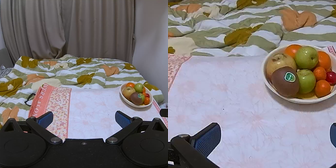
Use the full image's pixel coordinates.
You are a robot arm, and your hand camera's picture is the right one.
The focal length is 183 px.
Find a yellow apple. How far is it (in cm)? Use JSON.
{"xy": [280, 62], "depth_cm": 39.8}
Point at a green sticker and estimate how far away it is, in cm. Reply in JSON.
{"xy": [290, 76], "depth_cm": 35.6}
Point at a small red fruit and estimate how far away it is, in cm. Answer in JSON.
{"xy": [332, 77], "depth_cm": 41.4}
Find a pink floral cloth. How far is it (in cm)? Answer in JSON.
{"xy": [227, 102], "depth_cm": 40.6}
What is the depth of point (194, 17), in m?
1.01
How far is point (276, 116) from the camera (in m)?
0.38
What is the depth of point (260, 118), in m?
0.38
